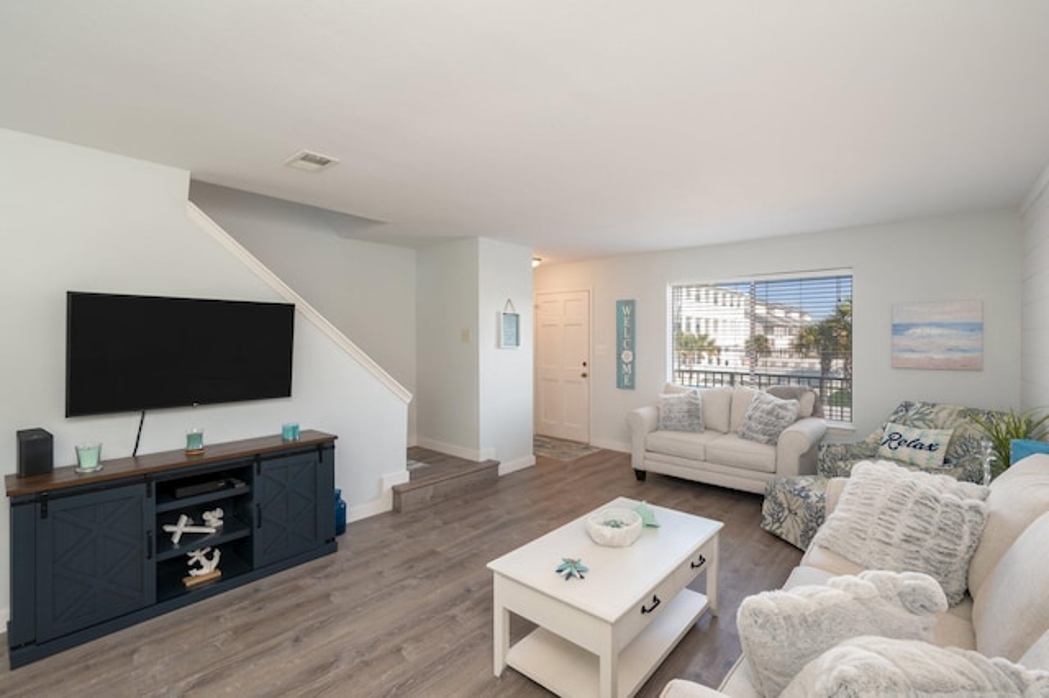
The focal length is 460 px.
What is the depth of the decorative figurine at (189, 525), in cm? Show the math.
Endpoints: (164, 531), (223, 512)
Real span ≈ 36.2 cm
Span in pixels = √((223 − 164)² + (531 − 512)²) = 62 px
Depth = focal length × real span / span in pixels = 460 × 36.2 / 62 = 268.6 cm
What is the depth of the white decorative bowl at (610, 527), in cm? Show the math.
Endpoints: (584, 526), (643, 526)
Real span ≈ 28.0 cm
Span in pixels = 643 − 584 = 59 px
Depth = focal length × real span / span in pixels = 460 × 28.0 / 59 = 218.3 cm
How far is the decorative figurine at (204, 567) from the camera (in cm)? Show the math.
Endpoints: (201, 549), (201, 584)
Real span ≈ 20.6 cm
Span in pixels = 584 − 549 = 35 px
Depth = focal length × real span / span in pixels = 460 × 20.6 / 35 = 270.7 cm
